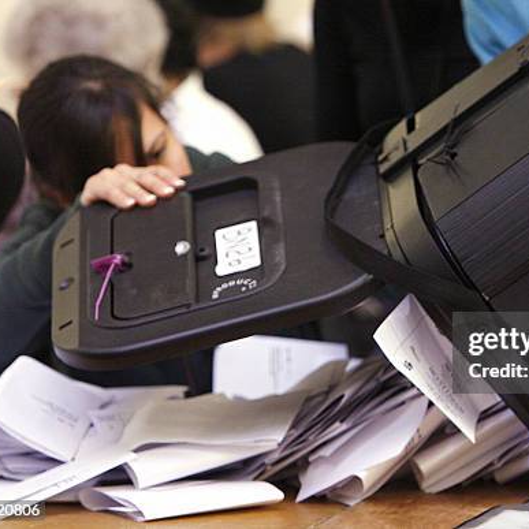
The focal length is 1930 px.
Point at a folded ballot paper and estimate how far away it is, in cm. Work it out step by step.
Position in the image: (179, 499)
Endpoints: (81, 502), (283, 494)
Apparent size = √((283 − 81)² + (502 − 494)²) = 202 px
Real size ≈ 17.0 cm
Distance = focal length × real size ÷ apparent size = 1930 × 17.0 ÷ 202 = 162.4 cm
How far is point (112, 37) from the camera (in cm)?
237.6
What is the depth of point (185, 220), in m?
1.730
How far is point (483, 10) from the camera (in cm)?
200.5
